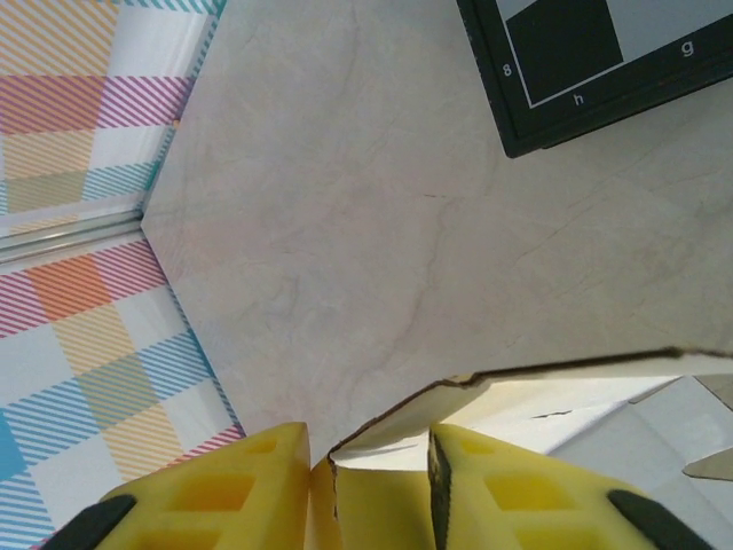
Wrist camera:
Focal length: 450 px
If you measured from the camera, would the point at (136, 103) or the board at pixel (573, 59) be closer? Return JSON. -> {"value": "board at pixel (573, 59)"}
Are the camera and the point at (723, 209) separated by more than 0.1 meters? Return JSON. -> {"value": true}
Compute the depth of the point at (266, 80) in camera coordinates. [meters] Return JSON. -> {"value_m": 0.394}
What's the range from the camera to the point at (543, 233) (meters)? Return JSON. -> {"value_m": 0.264}
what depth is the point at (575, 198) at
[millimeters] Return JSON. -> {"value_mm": 246}
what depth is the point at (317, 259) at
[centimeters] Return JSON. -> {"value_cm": 42.3}
